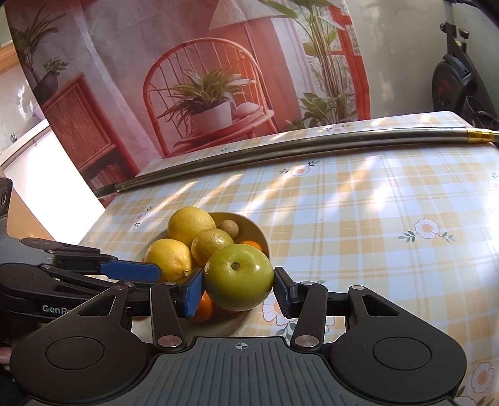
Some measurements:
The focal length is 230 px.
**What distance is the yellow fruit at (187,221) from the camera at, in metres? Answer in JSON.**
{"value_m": 0.270}

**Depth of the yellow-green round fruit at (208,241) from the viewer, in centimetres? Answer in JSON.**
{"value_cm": 23.8}

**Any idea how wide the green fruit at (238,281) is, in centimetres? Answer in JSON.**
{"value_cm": 4.0}

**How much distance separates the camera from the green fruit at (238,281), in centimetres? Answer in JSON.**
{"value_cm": 12.6}

